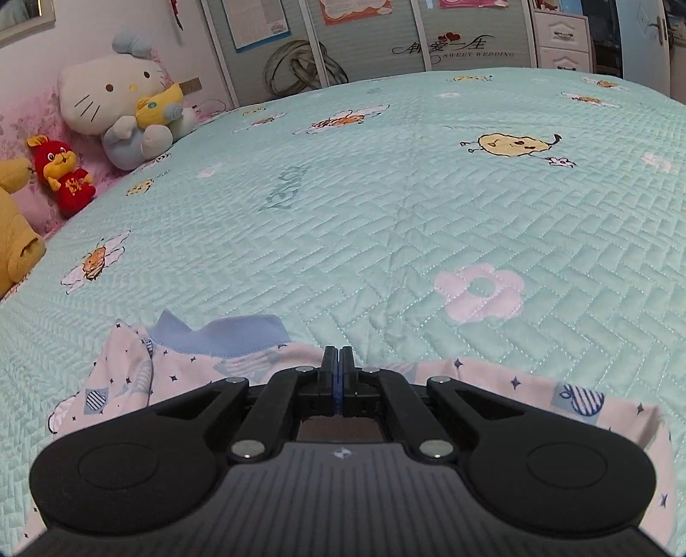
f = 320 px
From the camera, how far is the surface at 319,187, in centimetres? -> About 32.6 centimetres
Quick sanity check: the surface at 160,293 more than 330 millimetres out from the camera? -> Nope
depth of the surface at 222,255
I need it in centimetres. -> About 27.0 centimetres
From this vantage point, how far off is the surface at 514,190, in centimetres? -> About 24.2 centimetres
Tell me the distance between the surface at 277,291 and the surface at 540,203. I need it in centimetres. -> About 21.4 centimetres
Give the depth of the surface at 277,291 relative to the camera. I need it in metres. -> About 0.212 metres
